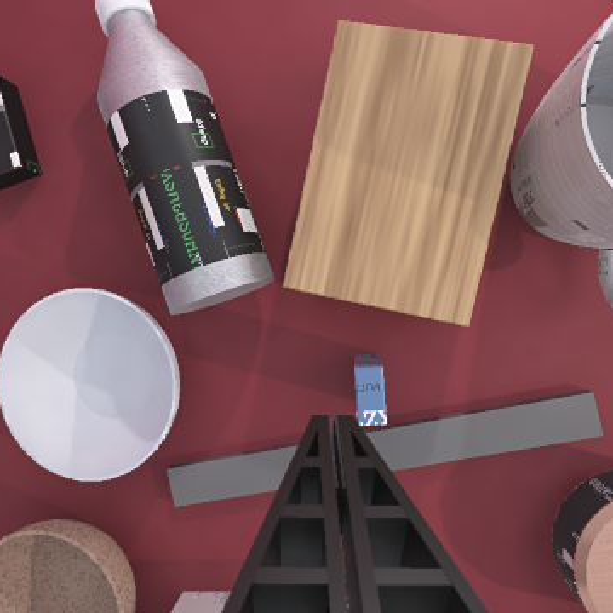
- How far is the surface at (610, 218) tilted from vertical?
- About 1°
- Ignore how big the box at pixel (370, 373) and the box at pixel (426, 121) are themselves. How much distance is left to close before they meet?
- About 1 in
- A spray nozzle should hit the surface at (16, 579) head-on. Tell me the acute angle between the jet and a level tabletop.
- About 34°
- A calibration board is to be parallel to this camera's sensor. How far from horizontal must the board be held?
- About 7°
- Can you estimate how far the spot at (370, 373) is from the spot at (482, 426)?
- About 3 in
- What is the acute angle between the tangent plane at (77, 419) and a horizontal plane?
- About 31°
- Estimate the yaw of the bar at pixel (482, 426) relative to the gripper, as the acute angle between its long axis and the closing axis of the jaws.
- About 13°
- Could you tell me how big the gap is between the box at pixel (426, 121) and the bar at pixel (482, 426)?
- About 2 in
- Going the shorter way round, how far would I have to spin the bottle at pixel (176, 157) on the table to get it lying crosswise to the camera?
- About 71°
